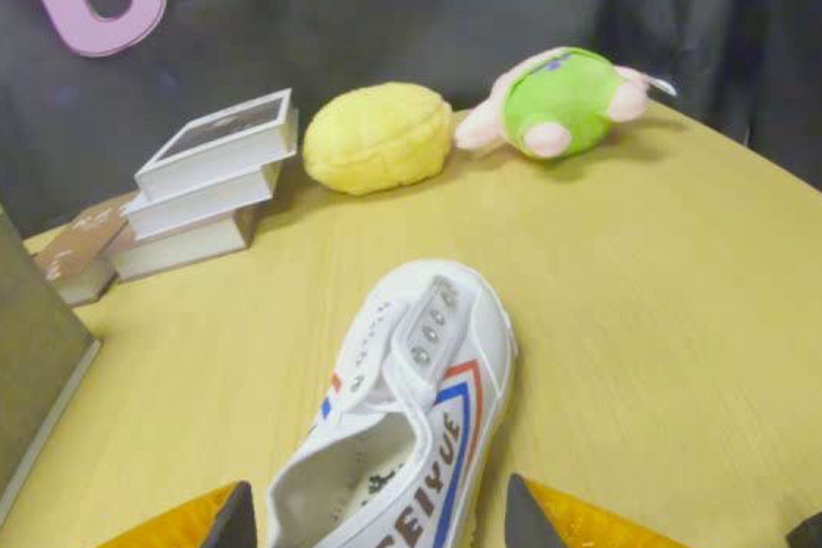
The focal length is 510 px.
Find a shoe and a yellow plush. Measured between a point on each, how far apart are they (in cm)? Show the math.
Shoe: pixel (407, 363), depth: about 21.6 cm
Yellow plush: pixel (378, 131), depth: about 50.3 cm
Gap across the image: about 22.6 cm
Depth gap = 50.3 - 21.6 = 28.7 cm
Total distance = sqrt(gap across the image^2 + depth gap^2) = sqrt(22.6^2 + 28.7^2) = 36.5 cm
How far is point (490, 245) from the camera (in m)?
0.41
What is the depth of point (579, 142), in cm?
47.5
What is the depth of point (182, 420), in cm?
31.9
